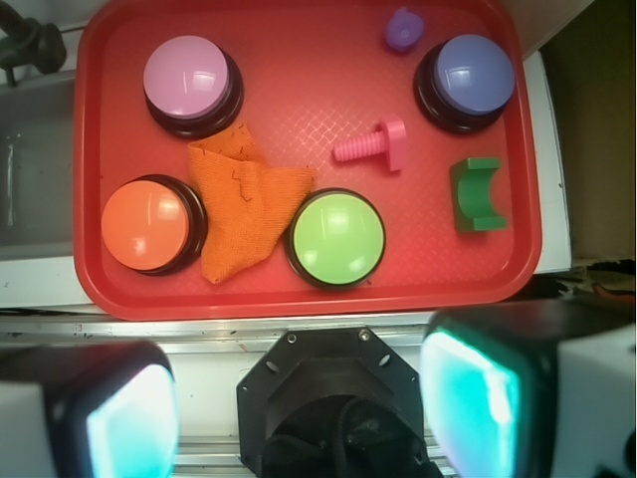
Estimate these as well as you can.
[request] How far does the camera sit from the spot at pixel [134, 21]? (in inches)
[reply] Roughly 10.6 inches from the viewpoint.
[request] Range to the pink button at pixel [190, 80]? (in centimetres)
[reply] I'd say 23.6 centimetres.
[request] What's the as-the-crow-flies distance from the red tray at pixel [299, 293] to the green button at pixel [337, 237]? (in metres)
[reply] That's roughly 0.059 metres.
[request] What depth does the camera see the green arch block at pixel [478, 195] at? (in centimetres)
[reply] Looks like 27.3 centimetres.
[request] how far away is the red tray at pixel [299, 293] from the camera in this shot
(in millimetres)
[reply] It's 270 millimetres away.
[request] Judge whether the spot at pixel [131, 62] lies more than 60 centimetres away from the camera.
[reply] no
